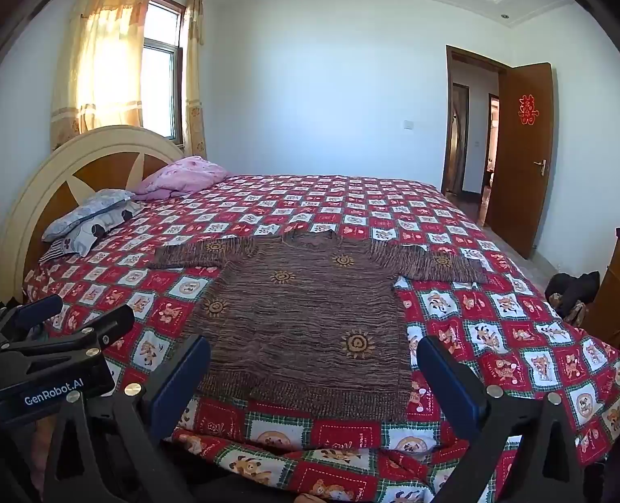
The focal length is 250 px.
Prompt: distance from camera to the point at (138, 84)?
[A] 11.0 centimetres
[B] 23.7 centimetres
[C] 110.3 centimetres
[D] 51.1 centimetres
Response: C

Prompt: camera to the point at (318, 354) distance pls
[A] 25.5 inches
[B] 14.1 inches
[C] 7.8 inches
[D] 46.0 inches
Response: B

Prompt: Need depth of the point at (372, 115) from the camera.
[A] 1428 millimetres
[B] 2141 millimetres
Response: B

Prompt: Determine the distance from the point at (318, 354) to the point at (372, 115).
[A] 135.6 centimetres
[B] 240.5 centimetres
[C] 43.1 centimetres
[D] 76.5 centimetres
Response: B

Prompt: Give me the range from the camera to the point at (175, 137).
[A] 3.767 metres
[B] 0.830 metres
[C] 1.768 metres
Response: C

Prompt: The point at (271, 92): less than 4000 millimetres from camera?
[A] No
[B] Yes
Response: B

